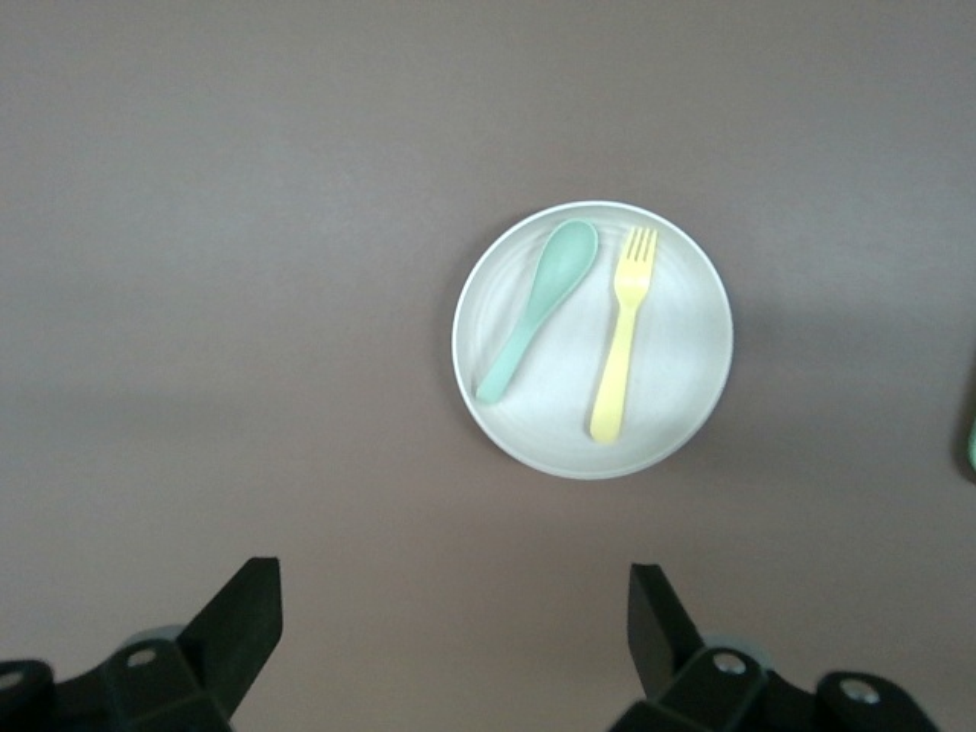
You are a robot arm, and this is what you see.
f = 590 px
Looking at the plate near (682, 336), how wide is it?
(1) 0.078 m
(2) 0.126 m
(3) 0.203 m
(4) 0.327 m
(3) 0.203 m
